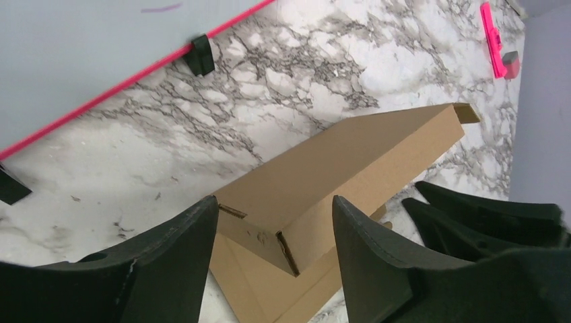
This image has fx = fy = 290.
If you kept only the pixel columns with index below width / 2, would the part of the whiteboard located at (x=78, y=44) still be visible?
yes
The black clip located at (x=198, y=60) gets reached by a sideways scan starting at the image centre if the scan goes which way, left or right?
left
In a selfie-style mirrored version of this photo, is the whiteboard located at (x=78, y=44) on the right side?
yes
Which side edge, left or right, could the black clip reach with the shorter sideways trip?
left
